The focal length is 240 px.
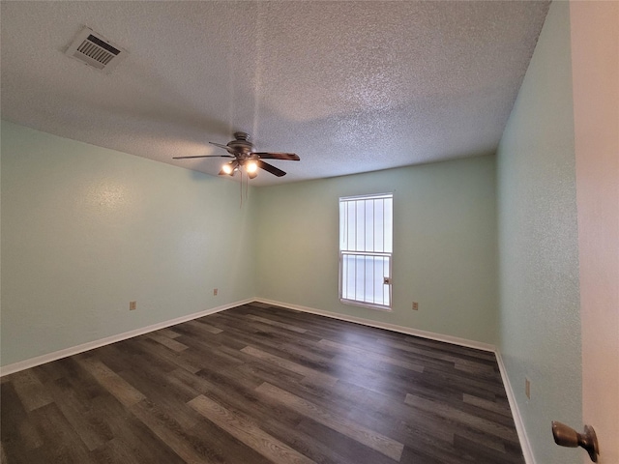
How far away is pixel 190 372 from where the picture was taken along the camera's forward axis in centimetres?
236

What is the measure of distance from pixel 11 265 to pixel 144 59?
2.53 metres

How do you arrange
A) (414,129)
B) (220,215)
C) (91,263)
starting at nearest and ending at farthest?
(414,129) → (91,263) → (220,215)

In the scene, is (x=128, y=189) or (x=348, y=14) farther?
(x=128, y=189)

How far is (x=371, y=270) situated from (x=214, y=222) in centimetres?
282

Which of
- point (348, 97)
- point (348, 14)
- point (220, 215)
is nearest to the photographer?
point (348, 14)

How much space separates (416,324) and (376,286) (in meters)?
0.73

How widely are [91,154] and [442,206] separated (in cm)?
444

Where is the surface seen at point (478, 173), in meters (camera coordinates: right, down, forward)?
(2.11, -0.73, 2.97)

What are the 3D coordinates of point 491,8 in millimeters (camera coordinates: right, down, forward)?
(841, -1033, 1098)

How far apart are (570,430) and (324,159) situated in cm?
309

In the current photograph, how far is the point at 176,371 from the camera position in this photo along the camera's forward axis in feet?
7.76

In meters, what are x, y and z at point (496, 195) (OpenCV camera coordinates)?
(2.18, -0.42, 2.77)

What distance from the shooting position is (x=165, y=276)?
3553 millimetres

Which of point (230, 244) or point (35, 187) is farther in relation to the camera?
point (230, 244)

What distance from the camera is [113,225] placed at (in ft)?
9.95

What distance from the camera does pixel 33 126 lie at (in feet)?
7.81

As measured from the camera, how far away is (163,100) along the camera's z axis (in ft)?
6.16

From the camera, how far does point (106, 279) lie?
2.98 m

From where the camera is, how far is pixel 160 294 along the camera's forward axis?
348 centimetres

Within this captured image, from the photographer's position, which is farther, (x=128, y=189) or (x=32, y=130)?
(x=128, y=189)

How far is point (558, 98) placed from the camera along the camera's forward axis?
1042 millimetres

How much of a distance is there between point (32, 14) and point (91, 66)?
34 centimetres
